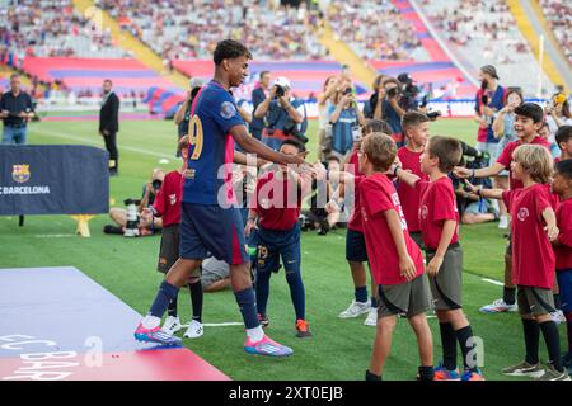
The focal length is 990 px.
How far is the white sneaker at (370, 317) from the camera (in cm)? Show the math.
Edge pixels: (374, 307), (369, 326)
Real span parallel to the image plane ~ 17.5 cm
Span in pixels = sqrt((374 - 369)**2 + (326 - 307)**2) = 20 px
Depth = focal length * real span / span in pixels = 990 * 17.5 / 20 = 866.2 cm
